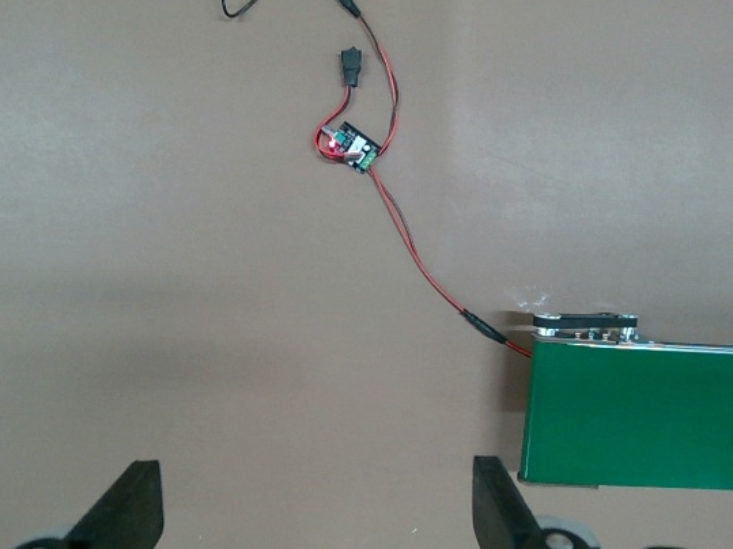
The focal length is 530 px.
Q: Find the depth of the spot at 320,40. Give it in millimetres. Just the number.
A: 557
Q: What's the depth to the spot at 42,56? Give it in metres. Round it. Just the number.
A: 0.55
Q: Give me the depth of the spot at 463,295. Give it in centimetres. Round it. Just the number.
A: 60
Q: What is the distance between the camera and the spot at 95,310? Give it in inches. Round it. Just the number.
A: 23
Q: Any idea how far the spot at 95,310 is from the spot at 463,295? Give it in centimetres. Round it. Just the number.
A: 41
